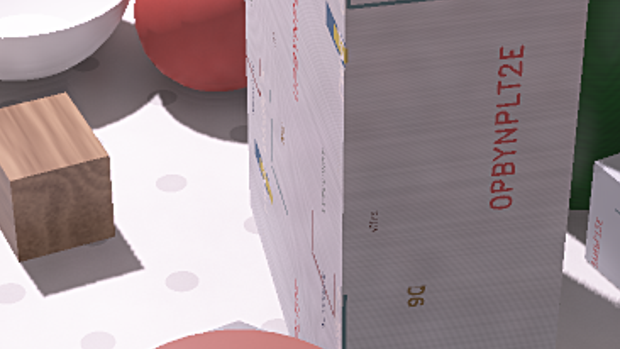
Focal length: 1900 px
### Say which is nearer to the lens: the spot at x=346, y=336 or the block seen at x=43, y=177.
That's the spot at x=346, y=336.

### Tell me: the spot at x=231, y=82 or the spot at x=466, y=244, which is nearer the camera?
The nearer one is the spot at x=466, y=244.

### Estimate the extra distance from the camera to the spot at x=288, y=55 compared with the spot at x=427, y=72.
About 3.0 inches further away.

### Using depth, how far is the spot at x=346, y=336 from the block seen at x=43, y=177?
They're about 6.2 inches apart.

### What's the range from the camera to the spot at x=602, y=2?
It's about 24.0 inches away.

